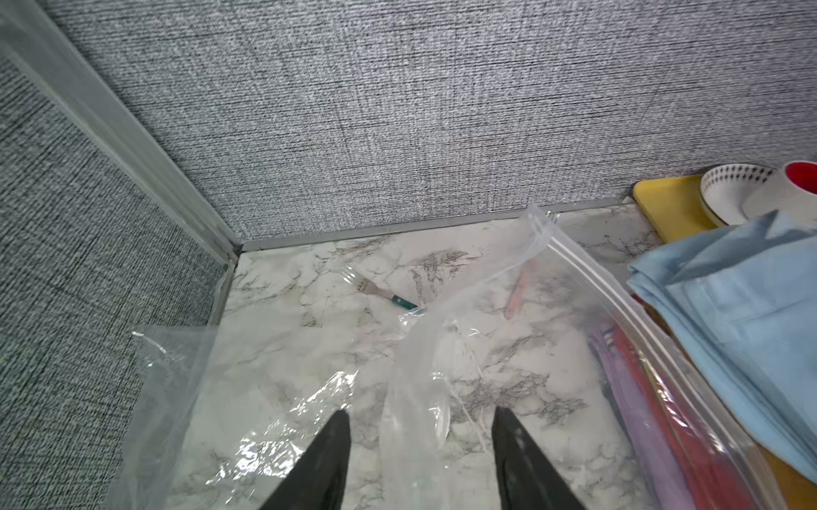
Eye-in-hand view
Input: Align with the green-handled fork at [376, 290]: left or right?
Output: Left
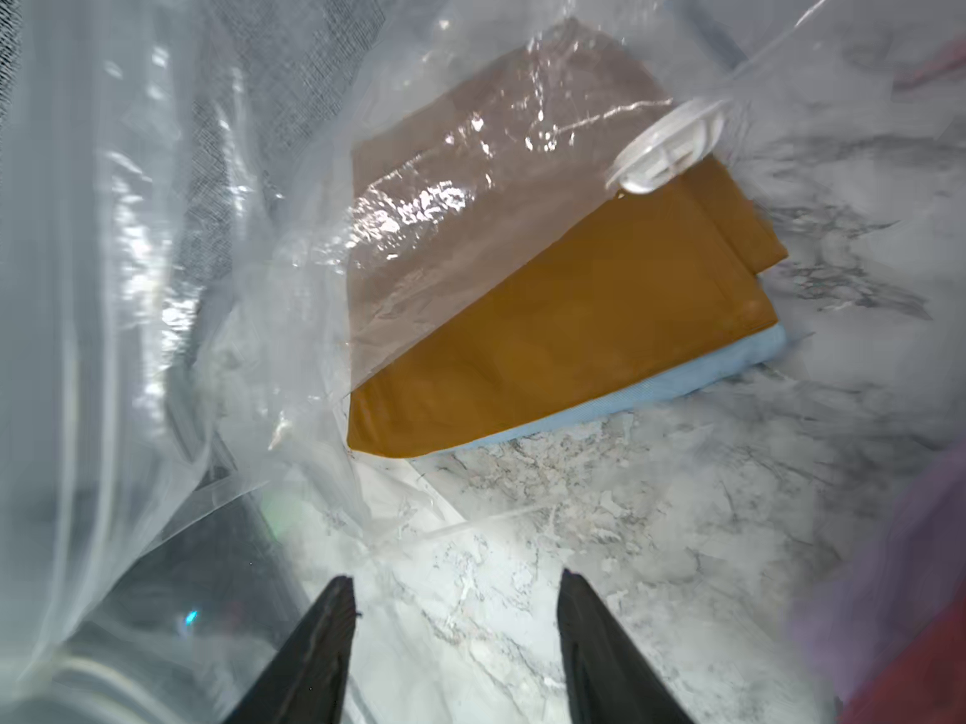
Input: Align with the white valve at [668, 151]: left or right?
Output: Right
